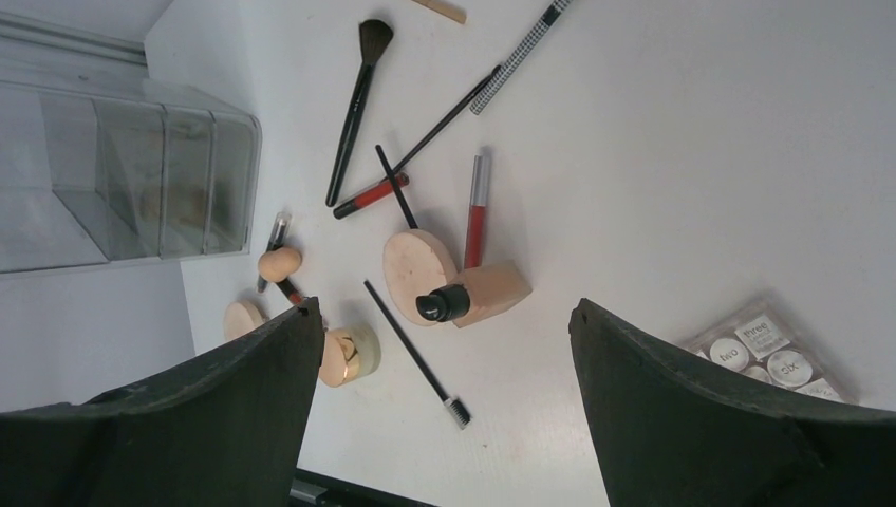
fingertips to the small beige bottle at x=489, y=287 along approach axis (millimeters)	104
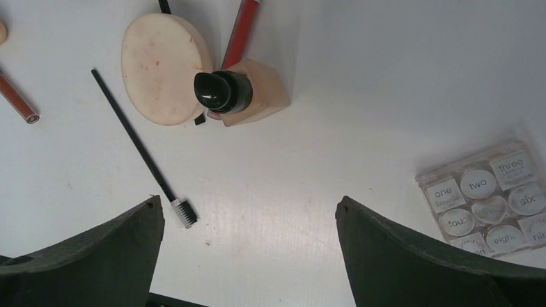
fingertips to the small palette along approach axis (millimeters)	29
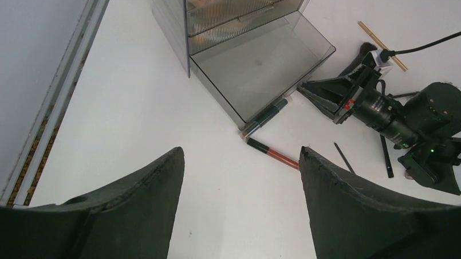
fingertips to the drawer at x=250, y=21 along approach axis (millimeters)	307
